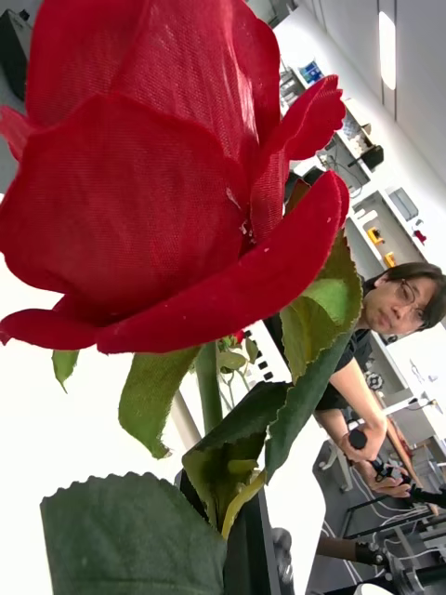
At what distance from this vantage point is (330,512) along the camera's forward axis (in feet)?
9.207

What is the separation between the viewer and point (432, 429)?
3.236 meters

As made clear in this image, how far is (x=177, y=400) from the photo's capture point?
1.925 feet

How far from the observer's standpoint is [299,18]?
214.33 inches

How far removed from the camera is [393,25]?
4006 millimetres

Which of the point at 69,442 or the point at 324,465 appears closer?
the point at 69,442

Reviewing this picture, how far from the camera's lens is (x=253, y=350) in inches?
31.16

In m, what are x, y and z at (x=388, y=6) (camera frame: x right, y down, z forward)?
(1.814, -3.154, 3.906)

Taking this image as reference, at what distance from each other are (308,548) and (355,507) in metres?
2.964

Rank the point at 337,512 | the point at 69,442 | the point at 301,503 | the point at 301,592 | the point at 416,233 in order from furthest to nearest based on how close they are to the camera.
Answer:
the point at 416,233, the point at 337,512, the point at 301,503, the point at 301,592, the point at 69,442

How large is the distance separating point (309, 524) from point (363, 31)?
5.731 m

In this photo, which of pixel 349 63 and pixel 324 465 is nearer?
pixel 324 465

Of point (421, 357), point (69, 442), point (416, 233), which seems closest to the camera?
point (69, 442)

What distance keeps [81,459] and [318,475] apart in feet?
10.095

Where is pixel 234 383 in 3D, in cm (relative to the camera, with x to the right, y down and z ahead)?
(2.8, 18.0, 76.5)

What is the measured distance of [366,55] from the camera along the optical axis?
4893mm

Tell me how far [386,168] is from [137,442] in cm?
539.3

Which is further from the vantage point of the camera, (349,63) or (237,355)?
(349,63)

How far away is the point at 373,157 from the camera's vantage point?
4964 millimetres

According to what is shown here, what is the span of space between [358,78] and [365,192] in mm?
1733

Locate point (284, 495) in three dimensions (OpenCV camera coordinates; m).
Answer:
(0.126, 0.391, 0.717)

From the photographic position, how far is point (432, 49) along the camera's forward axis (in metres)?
3.619

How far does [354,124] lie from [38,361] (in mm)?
5704
